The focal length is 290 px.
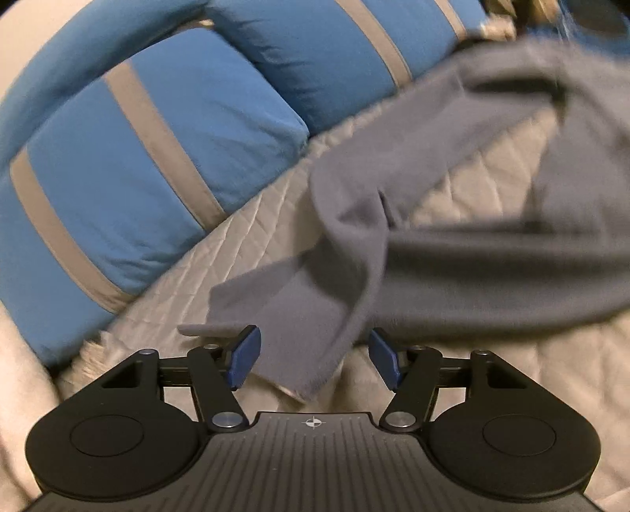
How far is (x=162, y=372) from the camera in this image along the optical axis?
8.1 cm

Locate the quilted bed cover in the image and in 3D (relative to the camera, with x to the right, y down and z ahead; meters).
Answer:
[230,251], at (-0.100, -0.017, 0.347)

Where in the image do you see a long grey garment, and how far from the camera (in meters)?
(492, 268), 0.151 meters

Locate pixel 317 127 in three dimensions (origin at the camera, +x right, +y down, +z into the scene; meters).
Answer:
(0.007, -0.226, 0.442)

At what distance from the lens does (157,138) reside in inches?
13.29

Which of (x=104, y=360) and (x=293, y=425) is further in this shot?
(x=104, y=360)

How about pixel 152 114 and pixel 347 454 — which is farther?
pixel 152 114

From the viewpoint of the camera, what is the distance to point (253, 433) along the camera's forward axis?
2.25 inches

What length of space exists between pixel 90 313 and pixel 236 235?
26.9cm

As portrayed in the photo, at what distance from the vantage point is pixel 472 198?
217mm

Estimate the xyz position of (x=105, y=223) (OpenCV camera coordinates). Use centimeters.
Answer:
(-28.9, -5.8, 33.2)

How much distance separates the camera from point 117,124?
31.1cm

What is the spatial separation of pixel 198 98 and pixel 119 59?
0.789 feet

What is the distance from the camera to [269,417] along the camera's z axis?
0.063m

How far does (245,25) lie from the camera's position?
1.126ft

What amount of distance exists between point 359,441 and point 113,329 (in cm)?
44.0

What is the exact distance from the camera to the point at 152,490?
0.037m

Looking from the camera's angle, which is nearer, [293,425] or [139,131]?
[293,425]

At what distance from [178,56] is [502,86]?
1.583 ft
